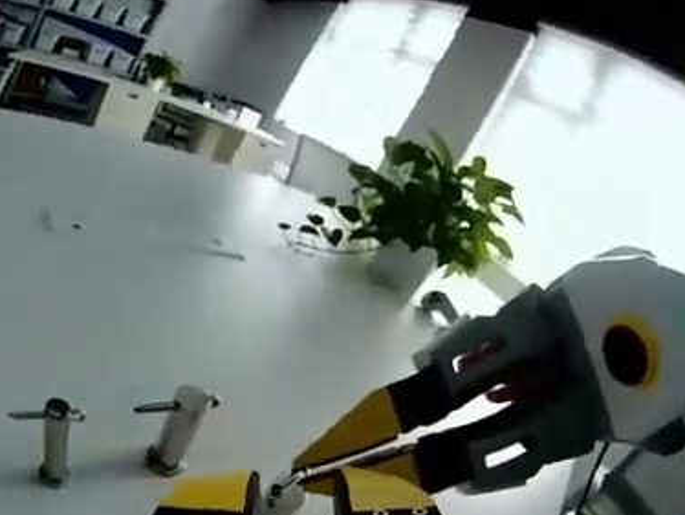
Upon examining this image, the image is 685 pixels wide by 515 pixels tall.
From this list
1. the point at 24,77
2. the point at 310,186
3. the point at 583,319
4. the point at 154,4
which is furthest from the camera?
the point at 154,4

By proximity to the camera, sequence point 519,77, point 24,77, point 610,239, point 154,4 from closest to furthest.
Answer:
1. point 610,239
2. point 519,77
3. point 24,77
4. point 154,4

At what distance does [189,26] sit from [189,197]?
5.049 meters

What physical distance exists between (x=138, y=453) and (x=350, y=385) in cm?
26.1

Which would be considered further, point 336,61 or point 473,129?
point 336,61

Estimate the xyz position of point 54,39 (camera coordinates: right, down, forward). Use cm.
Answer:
(-329.2, -281.8, 317.3)

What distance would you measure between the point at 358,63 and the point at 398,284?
138.14 inches

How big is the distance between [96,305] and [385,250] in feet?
2.194

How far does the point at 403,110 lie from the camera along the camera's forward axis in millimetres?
3273

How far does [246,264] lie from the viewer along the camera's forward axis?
1.822ft

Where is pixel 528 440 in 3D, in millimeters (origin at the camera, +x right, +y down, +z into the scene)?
(83, 75, 140)

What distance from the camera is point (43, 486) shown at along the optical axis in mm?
135

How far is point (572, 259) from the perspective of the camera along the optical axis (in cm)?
218.3

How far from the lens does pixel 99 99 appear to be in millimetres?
2280

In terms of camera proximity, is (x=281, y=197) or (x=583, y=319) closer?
(x=583, y=319)

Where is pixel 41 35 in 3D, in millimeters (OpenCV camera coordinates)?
(-3406, -2854, 3030)

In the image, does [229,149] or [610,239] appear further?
[229,149]

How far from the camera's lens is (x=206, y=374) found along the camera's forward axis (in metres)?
0.302

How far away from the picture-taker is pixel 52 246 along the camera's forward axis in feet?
1.065

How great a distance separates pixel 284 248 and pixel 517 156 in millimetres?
2353

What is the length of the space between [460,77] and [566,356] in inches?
120.05

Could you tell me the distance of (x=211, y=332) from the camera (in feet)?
1.186

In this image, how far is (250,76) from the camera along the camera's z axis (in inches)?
189.59
